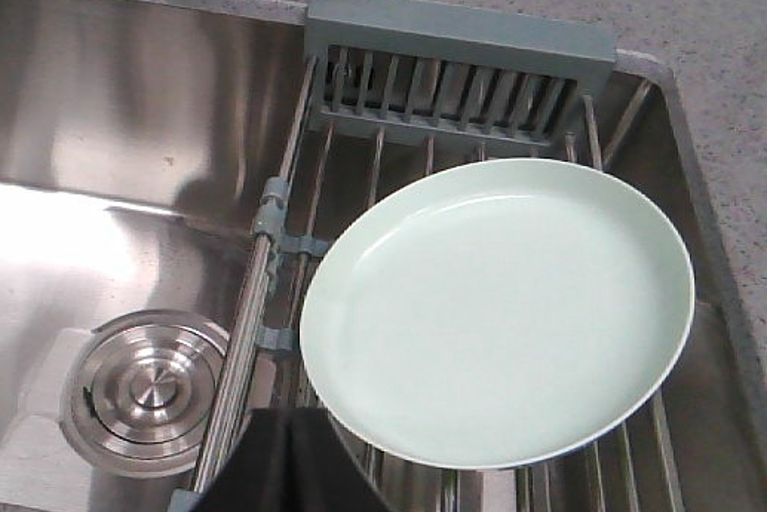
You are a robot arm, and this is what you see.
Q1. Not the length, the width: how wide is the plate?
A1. 0.180m

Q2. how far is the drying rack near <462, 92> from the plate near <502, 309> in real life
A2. 0.188m

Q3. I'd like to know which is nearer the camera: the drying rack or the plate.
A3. The plate

